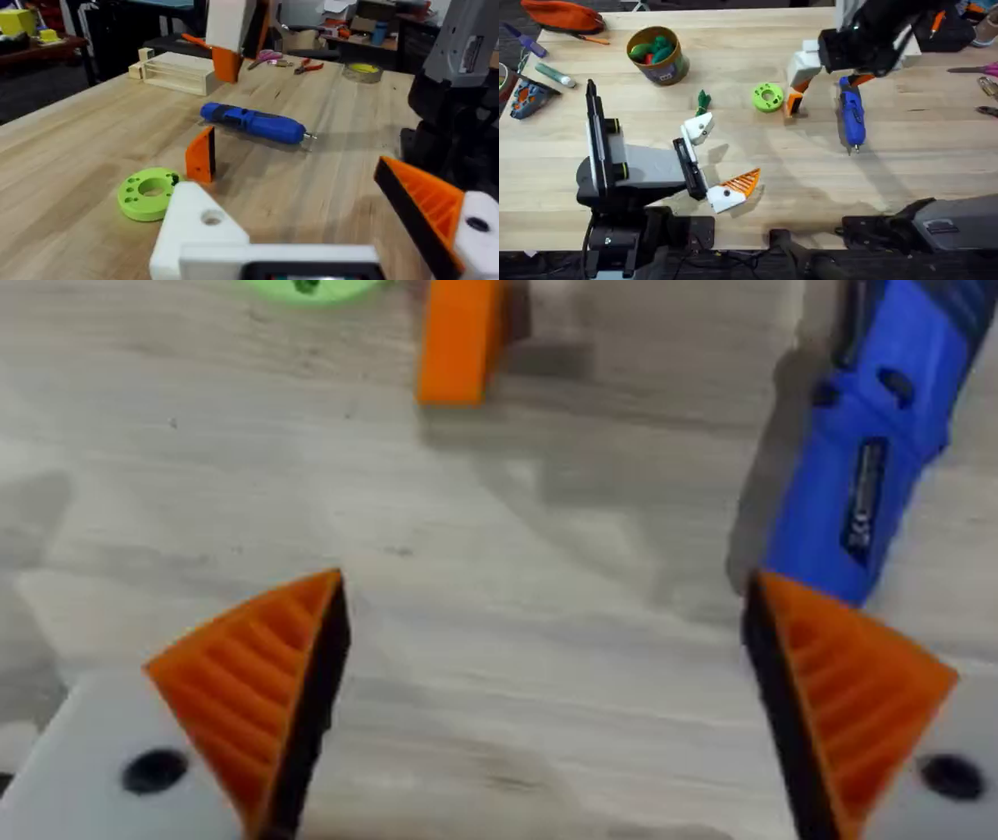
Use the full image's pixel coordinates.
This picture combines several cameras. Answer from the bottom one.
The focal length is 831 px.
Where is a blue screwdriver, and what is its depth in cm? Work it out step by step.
Location: (911, 360)
Edges: (839, 342), (962, 387)
Size in pixels = √((962 − 839)² + (387 − 342)²) = 131 px
Actual size ≈ 4.6 cm
Depth = focal length × actual size / size in pixels = 831 × 4.6 / 131 = 29.2 cm
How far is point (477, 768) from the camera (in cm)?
43.2
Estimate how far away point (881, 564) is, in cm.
32.9
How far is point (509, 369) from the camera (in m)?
0.341
